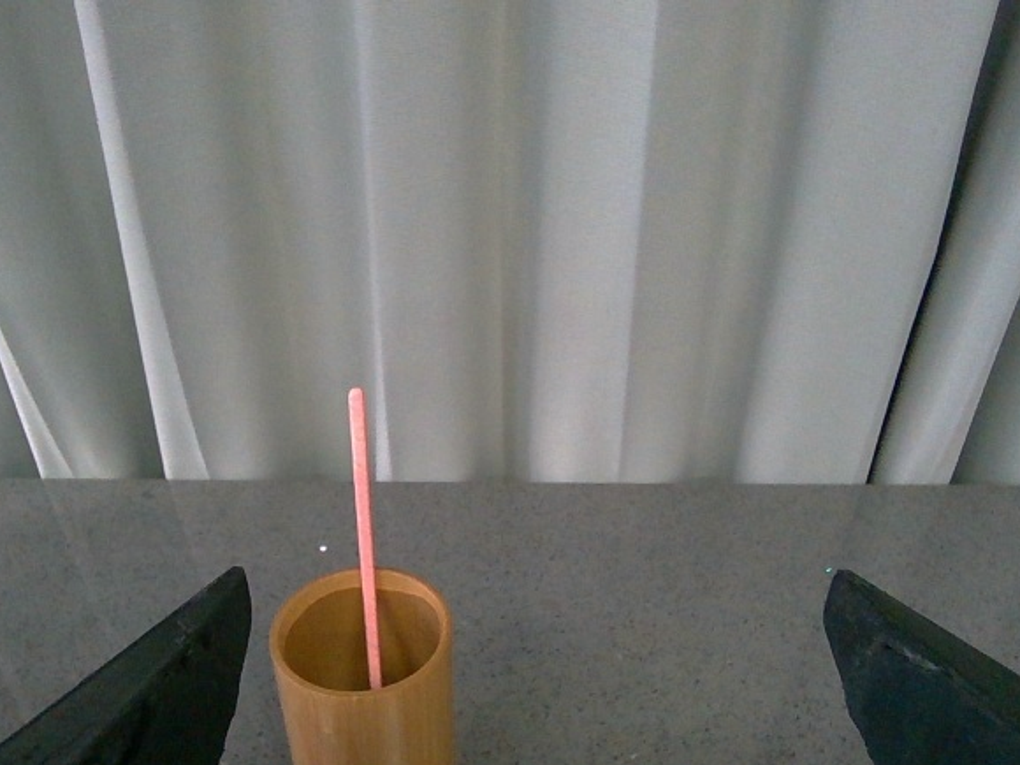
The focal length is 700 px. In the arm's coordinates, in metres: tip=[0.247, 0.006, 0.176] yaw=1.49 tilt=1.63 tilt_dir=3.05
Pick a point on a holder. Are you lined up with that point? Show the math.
Holder: at (364, 721)
Going straight down, the gripper lands: below the image
Gap right in the image ≈ -0.054 m
Gap up in the image ≈ 0.124 m
Image right, in the arm's axes = (cos(yaw), sin(yaw)) = (cos(1.49), sin(1.49)) = (0.081, 0.997)
Image up, in the arm's axes = (-sin(yaw), cos(yaw)) = (-0.997, 0.081)
Move = gap right × image right + gap up × image up = -0.054 × (0.081, 0.997) + 0.124 × (-0.997, 0.081) = (-0.128, -0.044) m
Goal = tip + move = (0.247, 0.006) + (-0.128, -0.044) = (0.119, -0.038) m
Length of the move = √((-0.128)² + (-0.044)²) = 0.135 m
Lined up (within 0.02 m)? 0.135 ≥ 0.02, so no
